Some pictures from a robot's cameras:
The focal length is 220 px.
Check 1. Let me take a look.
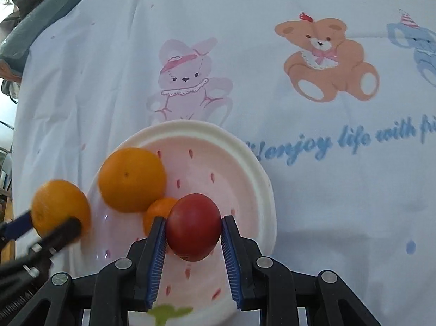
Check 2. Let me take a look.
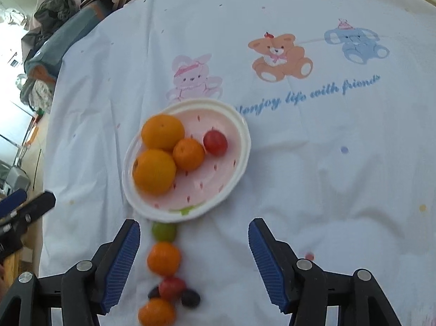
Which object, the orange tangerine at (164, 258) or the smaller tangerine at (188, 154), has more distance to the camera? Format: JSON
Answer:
{"result": "smaller tangerine"}
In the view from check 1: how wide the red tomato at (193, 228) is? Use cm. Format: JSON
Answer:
{"result_cm": 2.8}
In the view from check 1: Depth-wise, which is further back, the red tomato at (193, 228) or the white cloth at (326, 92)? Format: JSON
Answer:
{"result": "white cloth"}
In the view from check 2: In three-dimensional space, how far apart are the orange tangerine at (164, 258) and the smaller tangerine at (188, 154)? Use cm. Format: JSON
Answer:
{"result_cm": 13.8}
